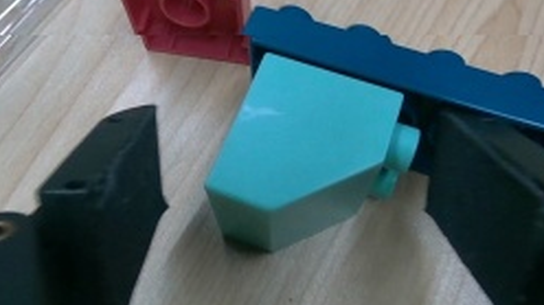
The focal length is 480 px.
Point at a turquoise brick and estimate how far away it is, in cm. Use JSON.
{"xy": [316, 148], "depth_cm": 8.8}
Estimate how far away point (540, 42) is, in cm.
13.6
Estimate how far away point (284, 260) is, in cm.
11.1
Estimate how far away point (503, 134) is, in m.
0.079
